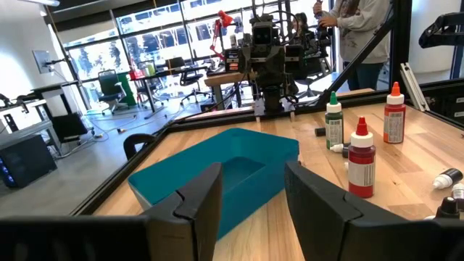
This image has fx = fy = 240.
**Question:** What is the lateral distance, with direction, from the gripper tips to the white cap at <394, 100>?
a) right: 29.1 centimetres
b) left: 29.1 centimetres
**Answer:** a

**Question:** Which one is the hand closer to, the teal tray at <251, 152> or the red bottle at <361, 148>?
a) the teal tray
b) the red bottle
**Answer:** b

**Question:** How far away along the pointing direction is the white cap at <394, 100> from the gripper fingertips?
a) 23.1 centimetres
b) 71.9 centimetres
c) 49.2 centimetres
d) 33.7 centimetres
**Answer:** d

